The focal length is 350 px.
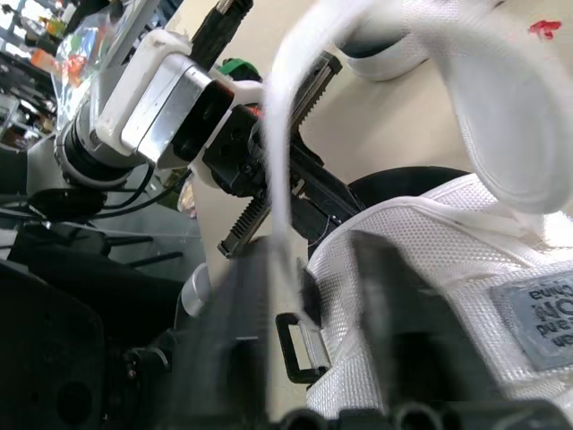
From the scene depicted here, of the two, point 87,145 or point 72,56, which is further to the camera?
point 72,56

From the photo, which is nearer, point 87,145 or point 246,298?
point 246,298

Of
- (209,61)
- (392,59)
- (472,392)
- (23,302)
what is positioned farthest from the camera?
(23,302)

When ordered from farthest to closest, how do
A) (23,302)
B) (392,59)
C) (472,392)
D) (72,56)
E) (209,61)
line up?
(72,56) → (23,302) → (392,59) → (209,61) → (472,392)

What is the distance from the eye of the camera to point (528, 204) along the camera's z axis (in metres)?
0.083

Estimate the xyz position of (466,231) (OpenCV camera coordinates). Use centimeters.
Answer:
(5.0, 0.4, 9.8)

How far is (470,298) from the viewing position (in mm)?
84

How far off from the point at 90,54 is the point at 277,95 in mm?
1261

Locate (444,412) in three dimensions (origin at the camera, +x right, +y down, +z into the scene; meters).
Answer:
(0.024, 0.030, 0.053)

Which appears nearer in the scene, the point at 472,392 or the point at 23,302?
the point at 472,392

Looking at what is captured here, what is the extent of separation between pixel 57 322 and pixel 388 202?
0.293 meters

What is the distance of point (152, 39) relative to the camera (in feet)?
0.368

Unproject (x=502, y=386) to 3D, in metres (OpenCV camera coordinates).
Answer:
(0.041, 0.033, 0.066)

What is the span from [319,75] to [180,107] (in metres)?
0.079

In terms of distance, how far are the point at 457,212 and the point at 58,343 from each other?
0.307 metres

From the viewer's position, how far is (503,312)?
3.27 inches

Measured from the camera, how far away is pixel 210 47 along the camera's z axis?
12.9cm

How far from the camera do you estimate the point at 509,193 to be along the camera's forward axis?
86 mm

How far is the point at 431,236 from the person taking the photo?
0.334ft

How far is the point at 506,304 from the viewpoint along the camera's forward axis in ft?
0.275

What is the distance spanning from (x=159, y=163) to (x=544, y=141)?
0.367 feet

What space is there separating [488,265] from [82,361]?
0.314m

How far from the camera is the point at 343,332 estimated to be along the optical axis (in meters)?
0.103
